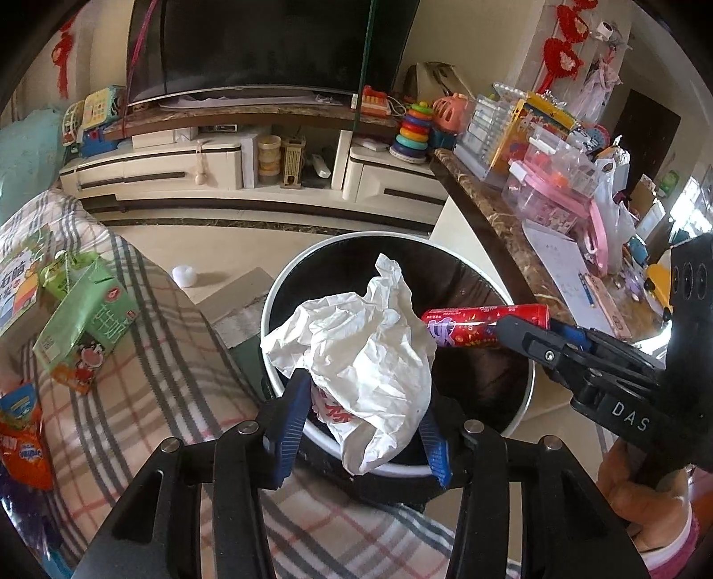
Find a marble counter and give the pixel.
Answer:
(490,209)

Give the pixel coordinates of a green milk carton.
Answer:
(85, 325)

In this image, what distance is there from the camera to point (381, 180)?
87.1 cm

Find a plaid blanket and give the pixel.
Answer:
[147,356]

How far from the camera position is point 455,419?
79 millimetres

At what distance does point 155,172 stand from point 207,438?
3.675ft

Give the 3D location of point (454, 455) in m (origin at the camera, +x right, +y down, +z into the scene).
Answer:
(0.026, 0.043, 0.065)

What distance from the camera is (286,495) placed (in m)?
0.122

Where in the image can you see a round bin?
(285, 285)

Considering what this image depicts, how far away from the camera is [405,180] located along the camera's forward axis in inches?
34.00

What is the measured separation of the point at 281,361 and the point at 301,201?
92.3 cm

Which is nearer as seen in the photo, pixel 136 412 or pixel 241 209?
pixel 136 412

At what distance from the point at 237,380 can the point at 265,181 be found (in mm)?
908

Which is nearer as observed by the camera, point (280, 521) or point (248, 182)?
point (280, 521)

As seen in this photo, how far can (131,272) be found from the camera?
19.3 centimetres

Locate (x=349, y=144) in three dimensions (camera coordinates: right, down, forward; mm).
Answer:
(-35, -522, 820)

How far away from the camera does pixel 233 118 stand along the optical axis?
696 mm

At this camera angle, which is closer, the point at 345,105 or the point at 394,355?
the point at 394,355

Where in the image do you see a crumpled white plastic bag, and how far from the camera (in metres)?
[357, 343], 0.099 metres

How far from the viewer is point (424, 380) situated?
90 millimetres

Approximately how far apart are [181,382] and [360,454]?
0.128 m

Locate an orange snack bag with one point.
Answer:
(22, 437)

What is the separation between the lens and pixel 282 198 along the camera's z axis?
92.3 centimetres
